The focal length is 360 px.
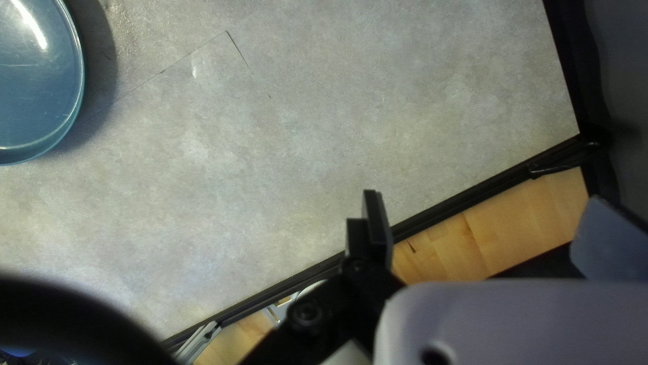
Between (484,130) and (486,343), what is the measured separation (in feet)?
1.327

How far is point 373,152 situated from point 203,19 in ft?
0.770

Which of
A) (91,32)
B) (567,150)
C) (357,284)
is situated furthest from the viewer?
(567,150)

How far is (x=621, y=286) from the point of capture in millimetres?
77

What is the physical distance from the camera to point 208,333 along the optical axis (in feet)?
1.624

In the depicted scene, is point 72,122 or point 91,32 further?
point 72,122

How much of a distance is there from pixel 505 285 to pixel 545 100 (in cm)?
41.8

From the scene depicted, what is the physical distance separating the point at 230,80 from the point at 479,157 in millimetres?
307

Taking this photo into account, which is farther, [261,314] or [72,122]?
[261,314]

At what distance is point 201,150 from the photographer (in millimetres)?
419

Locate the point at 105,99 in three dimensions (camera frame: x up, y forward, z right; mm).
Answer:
(88, 393, -235)

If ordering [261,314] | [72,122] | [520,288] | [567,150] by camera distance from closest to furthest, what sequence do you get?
1. [520,288]
2. [72,122]
3. [567,150]
4. [261,314]

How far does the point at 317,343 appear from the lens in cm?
9.2

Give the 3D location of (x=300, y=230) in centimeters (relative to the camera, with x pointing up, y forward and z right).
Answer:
(-6.7, 46.5, -2.4)

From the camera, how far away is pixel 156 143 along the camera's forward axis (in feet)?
1.357

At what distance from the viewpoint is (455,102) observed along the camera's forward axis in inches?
16.11

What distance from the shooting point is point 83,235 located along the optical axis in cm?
45.6

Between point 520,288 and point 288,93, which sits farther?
point 288,93

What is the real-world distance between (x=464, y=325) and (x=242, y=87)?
0.367 metres

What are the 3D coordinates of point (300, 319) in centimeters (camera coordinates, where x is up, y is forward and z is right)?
(-3.6, 9.2, -0.5)

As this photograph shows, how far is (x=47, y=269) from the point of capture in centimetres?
47.2

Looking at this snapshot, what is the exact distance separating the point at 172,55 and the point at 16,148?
0.710ft

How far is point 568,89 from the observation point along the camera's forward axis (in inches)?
16.09
